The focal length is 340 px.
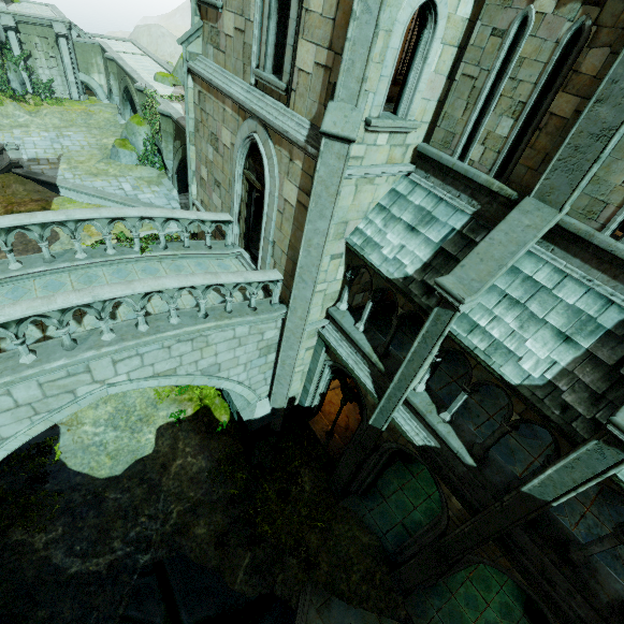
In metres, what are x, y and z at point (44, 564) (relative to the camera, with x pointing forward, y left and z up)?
(9.44, 7.25, -6.84)

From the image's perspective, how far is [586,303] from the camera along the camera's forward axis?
19.1ft

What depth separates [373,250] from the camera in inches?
324

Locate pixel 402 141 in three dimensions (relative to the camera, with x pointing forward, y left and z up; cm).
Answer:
(765, -202, 383)

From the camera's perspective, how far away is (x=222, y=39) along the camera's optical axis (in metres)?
9.22

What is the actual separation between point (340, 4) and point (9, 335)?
808 centimetres

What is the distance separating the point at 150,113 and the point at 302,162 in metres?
21.5

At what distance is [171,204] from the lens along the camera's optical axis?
22.5 m

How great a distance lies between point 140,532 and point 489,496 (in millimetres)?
10146

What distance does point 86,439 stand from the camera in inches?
482

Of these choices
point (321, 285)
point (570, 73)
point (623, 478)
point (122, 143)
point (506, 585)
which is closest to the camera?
point (623, 478)

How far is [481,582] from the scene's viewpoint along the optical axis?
36.7 ft

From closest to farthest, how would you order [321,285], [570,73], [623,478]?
[623,478] → [570,73] → [321,285]

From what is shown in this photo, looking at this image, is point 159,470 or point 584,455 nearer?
point 584,455

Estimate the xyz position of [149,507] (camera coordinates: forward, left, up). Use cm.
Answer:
(1130, 528, -636)

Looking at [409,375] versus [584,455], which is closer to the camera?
[584,455]

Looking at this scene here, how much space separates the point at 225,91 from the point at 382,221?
5.51 meters

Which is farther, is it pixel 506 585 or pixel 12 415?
pixel 506 585

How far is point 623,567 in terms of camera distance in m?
7.32

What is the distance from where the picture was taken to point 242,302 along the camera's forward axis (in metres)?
9.29

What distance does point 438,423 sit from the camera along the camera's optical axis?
795cm

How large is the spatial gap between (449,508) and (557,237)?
670cm

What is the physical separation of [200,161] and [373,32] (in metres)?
8.44
